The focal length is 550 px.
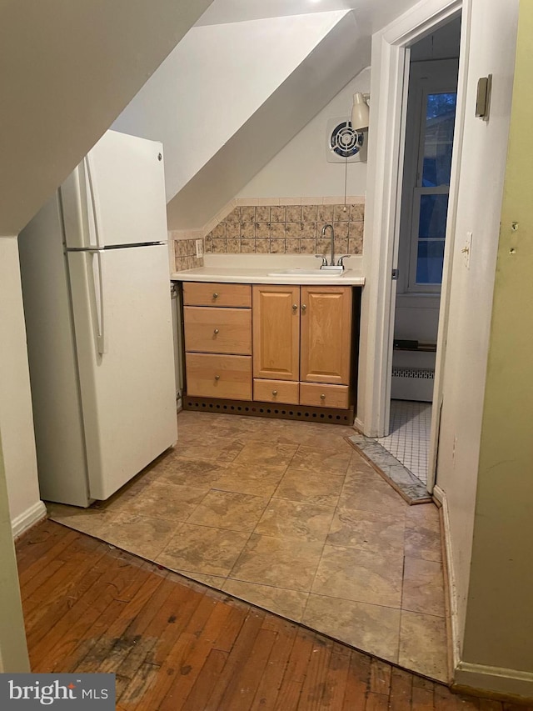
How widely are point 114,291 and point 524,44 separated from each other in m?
1.71

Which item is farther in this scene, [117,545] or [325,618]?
[117,545]

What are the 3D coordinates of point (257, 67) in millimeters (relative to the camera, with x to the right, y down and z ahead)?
(-46, -1509, 2887)

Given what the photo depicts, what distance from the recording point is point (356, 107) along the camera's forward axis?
324cm

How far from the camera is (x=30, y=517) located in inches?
88.2

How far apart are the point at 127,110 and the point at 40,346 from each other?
1563 millimetres

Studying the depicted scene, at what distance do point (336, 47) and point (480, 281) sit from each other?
196 cm

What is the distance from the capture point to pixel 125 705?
1.43 m

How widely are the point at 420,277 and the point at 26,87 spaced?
10.6ft

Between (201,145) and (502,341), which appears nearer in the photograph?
(502,341)

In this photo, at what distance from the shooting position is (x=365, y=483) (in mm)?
2613

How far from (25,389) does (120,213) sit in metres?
0.82

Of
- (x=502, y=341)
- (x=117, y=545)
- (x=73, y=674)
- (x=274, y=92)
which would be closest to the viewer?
(x=502, y=341)

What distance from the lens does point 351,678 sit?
1.51 m

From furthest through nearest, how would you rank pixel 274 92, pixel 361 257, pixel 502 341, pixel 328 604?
1. pixel 361 257
2. pixel 274 92
3. pixel 328 604
4. pixel 502 341

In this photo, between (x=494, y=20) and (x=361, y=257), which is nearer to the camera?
(x=494, y=20)

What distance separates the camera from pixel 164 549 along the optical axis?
2.10 m

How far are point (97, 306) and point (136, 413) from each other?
1.90 ft

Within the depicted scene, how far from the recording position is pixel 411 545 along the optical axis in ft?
6.95

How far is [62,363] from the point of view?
229 centimetres

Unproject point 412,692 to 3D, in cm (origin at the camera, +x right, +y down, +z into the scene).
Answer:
(39, 90, 147)

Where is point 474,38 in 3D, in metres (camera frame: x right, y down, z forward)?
(0.75, -1.14, 1.99)

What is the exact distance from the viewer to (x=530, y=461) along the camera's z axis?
1319mm
